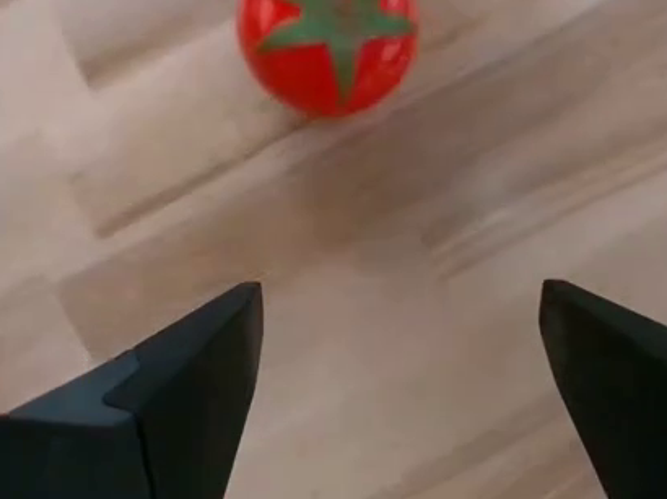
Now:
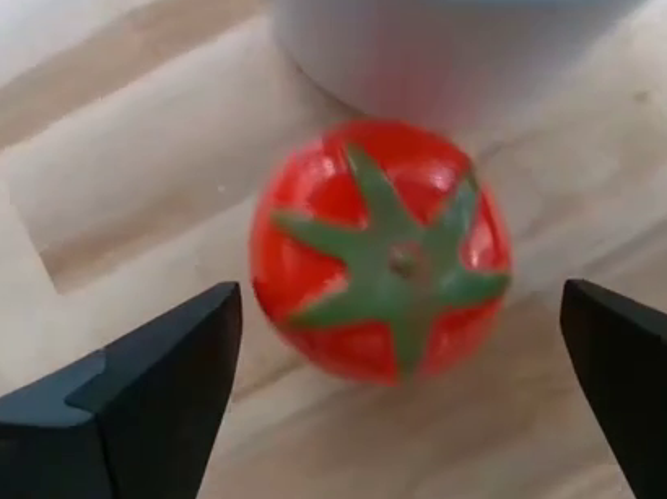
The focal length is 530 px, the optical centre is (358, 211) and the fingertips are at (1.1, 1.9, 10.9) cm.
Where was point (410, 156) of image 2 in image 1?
out of view
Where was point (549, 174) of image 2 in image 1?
out of view
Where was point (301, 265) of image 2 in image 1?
[272, 11]
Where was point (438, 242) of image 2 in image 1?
out of view
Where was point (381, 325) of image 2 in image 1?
[325, 48]
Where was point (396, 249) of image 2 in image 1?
out of view
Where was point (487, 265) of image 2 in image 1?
[398, 12]
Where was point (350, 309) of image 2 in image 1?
[304, 36]
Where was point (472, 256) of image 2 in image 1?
[387, 4]
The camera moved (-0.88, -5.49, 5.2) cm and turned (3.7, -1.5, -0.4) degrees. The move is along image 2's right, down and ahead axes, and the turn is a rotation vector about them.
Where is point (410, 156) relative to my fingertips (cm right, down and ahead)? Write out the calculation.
Same point in image 1: out of view, so can't triangulate
Estimated depth ~ 9.8 cm
Right of the camera = (x - centre x) * depth / focal length = (410 - 358) * 9.8 / 530 = 1.0 cm
Down from the camera = (y - centre y) * depth / focal length = (156 - 211) * 9.8 / 530 = -1.0 cm
Offset = (right, down, depth) - fingertips = (1.0, -1.0, 9.8) - (1.1, 1.9, 10.9) = (-0.1, -2.9, -1.1) cm
Is that point where the fingertips would close? no
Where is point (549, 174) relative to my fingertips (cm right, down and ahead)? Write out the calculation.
Same point in image 1: out of view, so can't triangulate
Estimated depth ~ 14.3 cm
Right of the camera = (x - centre x) * depth / focal length = (549 - 358) * 14.3 / 530 = 5.2 cm
Down from the camera = (y - centre y) * depth / focal length = (174 - 211) * 14.3 / 530 = -1.0 cm
Offset = (right, down, depth) - fingertips = (5.2, -1.0, 14.3) - (1.1, 1.9, 10.9) = (4.1, -2.9, 3.4) cm
Is that point where the fingertips would close? no
